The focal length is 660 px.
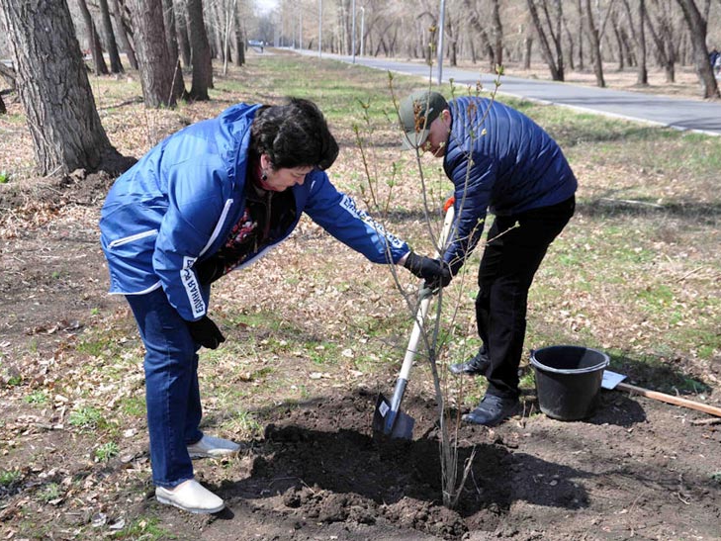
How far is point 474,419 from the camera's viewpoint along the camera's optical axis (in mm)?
3570

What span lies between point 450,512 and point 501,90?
21689 mm

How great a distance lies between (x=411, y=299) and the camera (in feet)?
17.4

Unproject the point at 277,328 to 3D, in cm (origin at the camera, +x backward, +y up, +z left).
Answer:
(-479, -43, 61)

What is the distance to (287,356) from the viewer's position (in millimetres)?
4405

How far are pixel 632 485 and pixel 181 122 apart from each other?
446 inches

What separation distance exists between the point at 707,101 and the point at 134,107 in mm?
14766

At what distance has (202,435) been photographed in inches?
131

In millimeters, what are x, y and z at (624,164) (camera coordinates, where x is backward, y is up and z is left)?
(-9937, 1595, -3979)

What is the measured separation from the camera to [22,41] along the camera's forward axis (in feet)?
22.6

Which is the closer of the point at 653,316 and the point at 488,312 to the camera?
the point at 488,312

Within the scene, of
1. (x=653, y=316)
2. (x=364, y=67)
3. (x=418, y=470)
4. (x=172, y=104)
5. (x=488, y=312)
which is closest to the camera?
(x=418, y=470)

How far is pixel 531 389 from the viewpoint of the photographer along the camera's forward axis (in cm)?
397

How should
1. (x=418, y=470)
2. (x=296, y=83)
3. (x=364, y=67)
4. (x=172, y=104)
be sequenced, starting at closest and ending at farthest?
(x=418, y=470) < (x=172, y=104) < (x=296, y=83) < (x=364, y=67)

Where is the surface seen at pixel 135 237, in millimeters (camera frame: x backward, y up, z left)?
(-2492, 124, 860)

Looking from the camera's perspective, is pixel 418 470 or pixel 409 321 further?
pixel 409 321

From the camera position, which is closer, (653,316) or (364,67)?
(653,316)

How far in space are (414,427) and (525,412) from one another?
66cm

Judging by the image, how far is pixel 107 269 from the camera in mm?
5861

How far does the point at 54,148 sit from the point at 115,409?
4636 mm

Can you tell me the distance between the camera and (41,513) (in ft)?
9.60

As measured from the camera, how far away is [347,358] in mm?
4386

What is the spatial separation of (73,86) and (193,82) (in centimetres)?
1002
